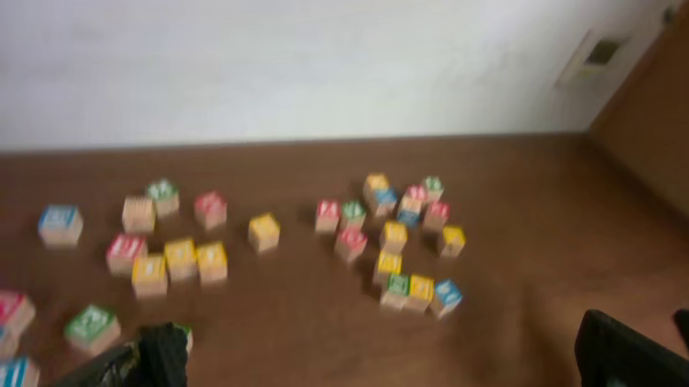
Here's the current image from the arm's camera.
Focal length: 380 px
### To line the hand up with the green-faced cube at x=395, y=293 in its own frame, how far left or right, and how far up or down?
Right by 3.3 cm, down by 23.1 cm.

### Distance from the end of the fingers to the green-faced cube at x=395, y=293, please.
Approx. 38.5 cm.

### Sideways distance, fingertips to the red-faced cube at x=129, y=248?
Left by 27.1 cm.

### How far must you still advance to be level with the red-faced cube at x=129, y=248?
Approx. 28.6 cm.

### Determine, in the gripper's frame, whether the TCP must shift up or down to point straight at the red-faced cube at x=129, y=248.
Down.

